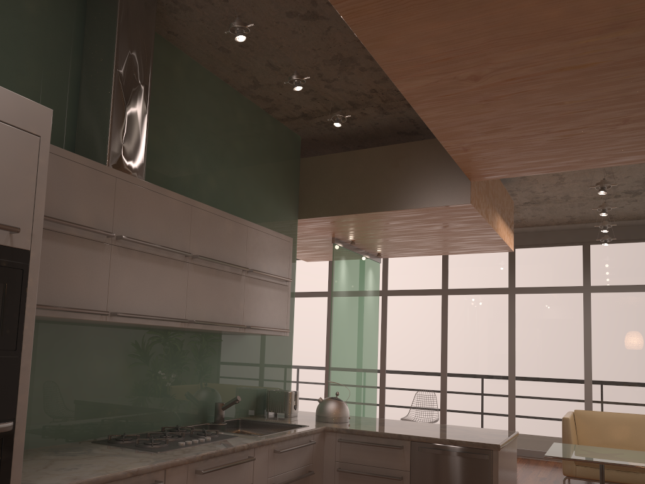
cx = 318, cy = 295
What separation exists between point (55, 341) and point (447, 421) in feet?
22.6

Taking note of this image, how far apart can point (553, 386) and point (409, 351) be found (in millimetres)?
2206

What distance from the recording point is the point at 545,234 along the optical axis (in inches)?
323

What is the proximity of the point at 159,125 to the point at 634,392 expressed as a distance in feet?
23.0

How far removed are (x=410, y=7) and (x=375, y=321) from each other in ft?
15.8

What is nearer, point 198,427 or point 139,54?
point 139,54

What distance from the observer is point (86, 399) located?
301cm

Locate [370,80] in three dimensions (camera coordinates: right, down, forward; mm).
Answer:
(382, -1566, 4050)

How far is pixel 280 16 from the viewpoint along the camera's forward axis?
330 cm

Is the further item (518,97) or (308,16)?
(308,16)

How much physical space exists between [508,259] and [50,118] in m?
7.49

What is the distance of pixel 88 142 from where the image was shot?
2.88 m

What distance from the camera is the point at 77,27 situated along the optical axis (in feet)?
9.83

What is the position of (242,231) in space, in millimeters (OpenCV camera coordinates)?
(-501, -423, 3655)

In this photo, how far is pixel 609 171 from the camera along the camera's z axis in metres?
5.78

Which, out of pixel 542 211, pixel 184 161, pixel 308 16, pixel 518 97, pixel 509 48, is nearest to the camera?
pixel 509 48

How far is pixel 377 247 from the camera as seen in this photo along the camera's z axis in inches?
247

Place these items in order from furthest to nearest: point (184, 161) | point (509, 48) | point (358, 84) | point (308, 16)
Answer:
point (358, 84), point (184, 161), point (308, 16), point (509, 48)

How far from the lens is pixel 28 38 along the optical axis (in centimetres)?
274

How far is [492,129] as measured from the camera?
11.0ft

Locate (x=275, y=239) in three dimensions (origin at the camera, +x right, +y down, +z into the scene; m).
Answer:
(-0.31, -0.41, 4.02)

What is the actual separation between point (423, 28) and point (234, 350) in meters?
2.64

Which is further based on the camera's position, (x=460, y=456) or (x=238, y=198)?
(x=238, y=198)
